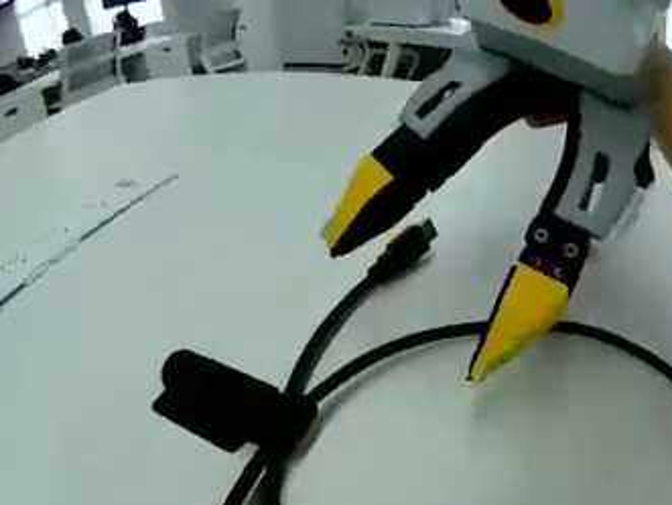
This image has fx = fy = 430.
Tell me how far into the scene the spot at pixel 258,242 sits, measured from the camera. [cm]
I'd estimate 25.8 centimeters.
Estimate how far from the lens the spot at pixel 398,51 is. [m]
The camera is 1.966 meters from the spot at pixel 398,51.
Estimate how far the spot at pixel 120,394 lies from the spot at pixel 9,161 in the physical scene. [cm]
Around 58.2 centimeters, point to point.
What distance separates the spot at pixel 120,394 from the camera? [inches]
I'd say 6.3 inches.
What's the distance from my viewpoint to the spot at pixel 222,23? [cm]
The camera is 292.7 centimeters from the spot at pixel 222,23.
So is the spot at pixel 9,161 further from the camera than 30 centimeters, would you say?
Yes
